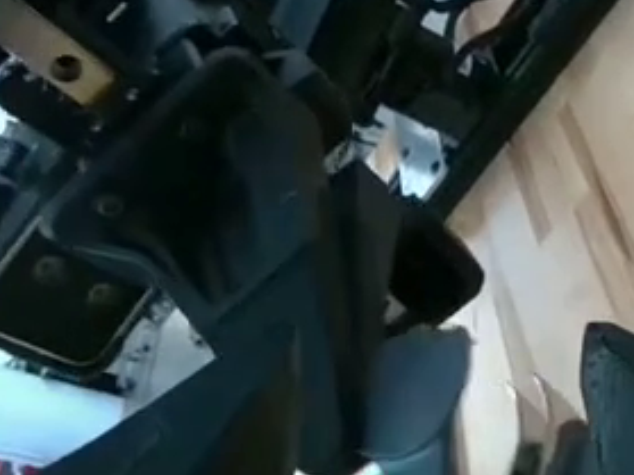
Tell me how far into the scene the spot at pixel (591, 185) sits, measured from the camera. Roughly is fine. About 14 in.
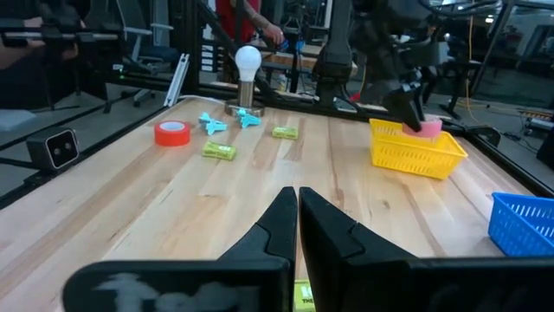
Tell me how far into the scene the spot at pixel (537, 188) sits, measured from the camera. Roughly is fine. About 19 in.
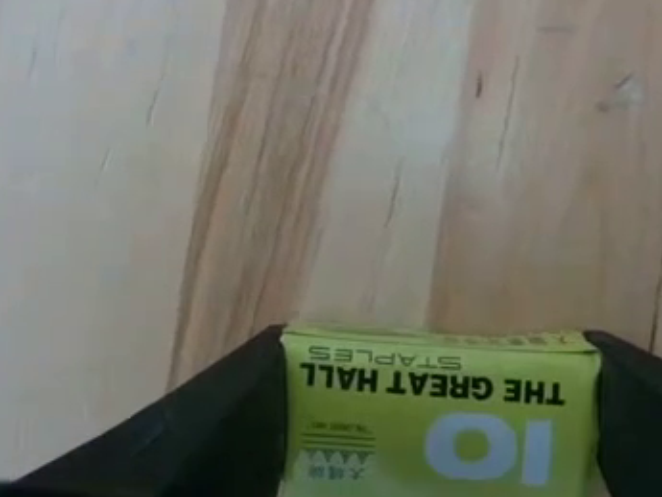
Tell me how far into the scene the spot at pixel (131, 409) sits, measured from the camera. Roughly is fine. About 4 in.
